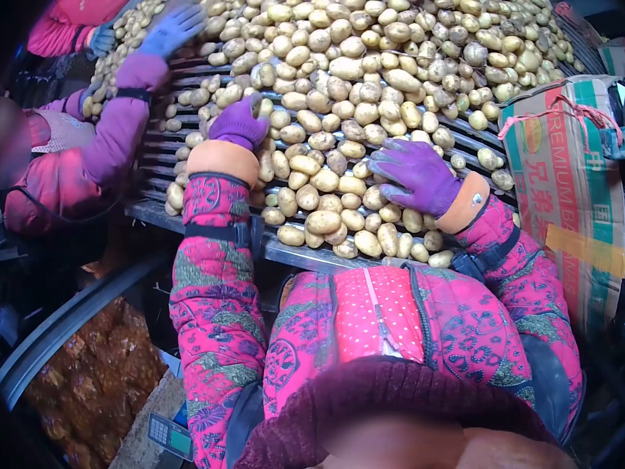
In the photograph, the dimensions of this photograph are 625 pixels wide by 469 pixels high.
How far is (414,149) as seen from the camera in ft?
1.03

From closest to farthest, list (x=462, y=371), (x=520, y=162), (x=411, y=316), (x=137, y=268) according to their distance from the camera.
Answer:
(x=462, y=371) → (x=411, y=316) → (x=520, y=162) → (x=137, y=268)

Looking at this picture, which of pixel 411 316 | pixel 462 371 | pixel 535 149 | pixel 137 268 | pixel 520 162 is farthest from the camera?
pixel 137 268

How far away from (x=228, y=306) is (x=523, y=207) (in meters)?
0.52

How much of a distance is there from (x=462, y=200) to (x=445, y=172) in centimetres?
5.9

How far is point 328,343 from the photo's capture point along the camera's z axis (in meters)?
0.21

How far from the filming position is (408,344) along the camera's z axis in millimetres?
178

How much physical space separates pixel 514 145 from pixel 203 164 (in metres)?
0.50

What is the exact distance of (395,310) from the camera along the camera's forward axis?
0.22 m

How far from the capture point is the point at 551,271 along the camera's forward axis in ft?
0.69

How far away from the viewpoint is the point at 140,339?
1374mm

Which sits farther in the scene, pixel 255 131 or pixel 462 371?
pixel 255 131

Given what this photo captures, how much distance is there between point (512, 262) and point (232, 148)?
41.5 cm

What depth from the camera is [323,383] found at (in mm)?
120

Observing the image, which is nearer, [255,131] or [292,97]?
[255,131]

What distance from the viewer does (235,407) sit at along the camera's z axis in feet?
0.59

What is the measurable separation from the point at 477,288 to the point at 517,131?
295 mm

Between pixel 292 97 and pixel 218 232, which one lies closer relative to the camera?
pixel 218 232

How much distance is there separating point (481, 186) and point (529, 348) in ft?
0.72

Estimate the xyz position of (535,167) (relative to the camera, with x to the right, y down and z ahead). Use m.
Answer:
(0.347, -0.110, 0.245)

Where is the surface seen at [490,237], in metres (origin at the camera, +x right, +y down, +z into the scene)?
(0.242, 0.003, 0.263)

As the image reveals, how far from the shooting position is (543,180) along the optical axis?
230mm

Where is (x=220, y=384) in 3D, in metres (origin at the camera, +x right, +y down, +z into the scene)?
(-0.095, 0.146, 0.192)
